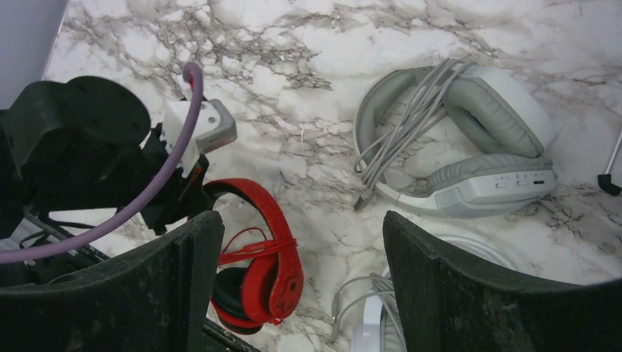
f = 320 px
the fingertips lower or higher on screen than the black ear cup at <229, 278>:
Higher.
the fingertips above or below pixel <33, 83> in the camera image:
Below.
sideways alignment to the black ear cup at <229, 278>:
Left 94 mm.
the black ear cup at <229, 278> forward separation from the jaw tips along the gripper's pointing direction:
72 mm.
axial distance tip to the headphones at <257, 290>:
46 mm.
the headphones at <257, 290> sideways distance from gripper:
Left 53 mm.
